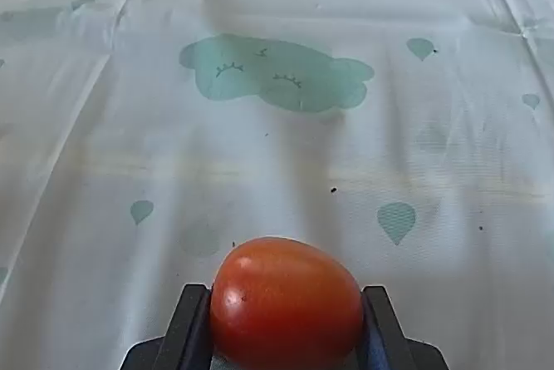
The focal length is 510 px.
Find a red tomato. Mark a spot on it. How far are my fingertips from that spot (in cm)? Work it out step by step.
Where the fingertips would meet: pixel (284, 308), depth ≈ 12.9 cm
Red tomato: pixel (286, 308), depth ≈ 10.2 cm
Forward = object depth − fingertip depth = 10.2 − 12.9 = -2.7 cm
Right of the fingertips ≈ 0.0 cm
Down from the fingertips ≈ -0.8 cm
Straight-line distance = √(forward² + right² + down²) = √((-2.7)² + 0.0² + (-0.8)²) = 2.8 cm
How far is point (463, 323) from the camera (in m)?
0.126
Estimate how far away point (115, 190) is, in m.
0.154
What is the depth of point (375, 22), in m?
0.211
